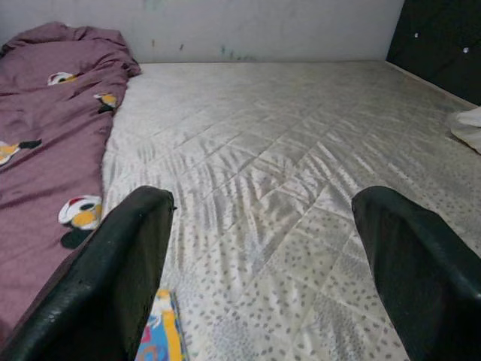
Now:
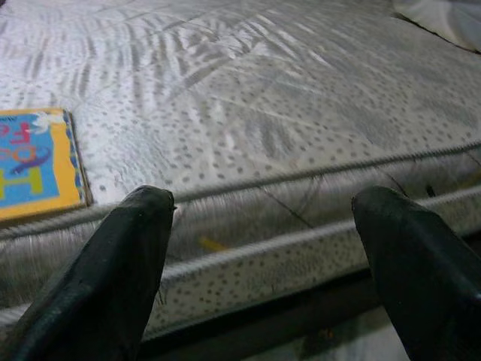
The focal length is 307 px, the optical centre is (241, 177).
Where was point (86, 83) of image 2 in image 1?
[182, 251]
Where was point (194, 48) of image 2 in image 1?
[266, 199]
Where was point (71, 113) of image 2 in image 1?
[174, 293]
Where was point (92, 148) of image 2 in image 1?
[196, 344]
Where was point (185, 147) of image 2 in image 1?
[270, 349]
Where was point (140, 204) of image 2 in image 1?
on the gripper
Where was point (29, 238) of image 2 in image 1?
out of view
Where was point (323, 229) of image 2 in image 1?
out of view
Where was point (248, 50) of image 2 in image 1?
[314, 200]
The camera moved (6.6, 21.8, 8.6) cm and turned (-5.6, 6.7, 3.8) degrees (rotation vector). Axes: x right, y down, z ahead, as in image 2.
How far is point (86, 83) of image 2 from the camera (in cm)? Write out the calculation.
In image 1: (182, 251)
Lens distortion: small
With the camera's turn undone = (182, 251) rotated by (5.6, -6.7, -3.8) degrees = (149, 226)
Disparity in y = 226 - 83 = 143 px
Pixels from centre = 226 - 177 = 49 px
Depth = (focal length * move down - pixels from centre * move ahead) / disparity = (307 * 21.8 - 49 * 8.6) / 143 = (6692.6 - 421.4) / 143 = 6271.2 / 143 = 43.9 cm
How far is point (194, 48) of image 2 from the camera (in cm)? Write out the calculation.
In image 1: (266, 199)
Lens distortion: small
With the camera's turn undone = (266, 199) rotated by (5.6, -6.7, -3.8) degrees = (230, 168)
Disparity in y = 168 - 48 = 120 px
Pixels from centre = 168 - 177 = -9 px
Depth = (focal length * move down - pixels from centre * move ahead) / disparity = (307 * 21.8 - (-9) * 8.6) / 120 = (6692.6 - (-77.4)) / 120 = 6770 / 120 = 56.4 cm
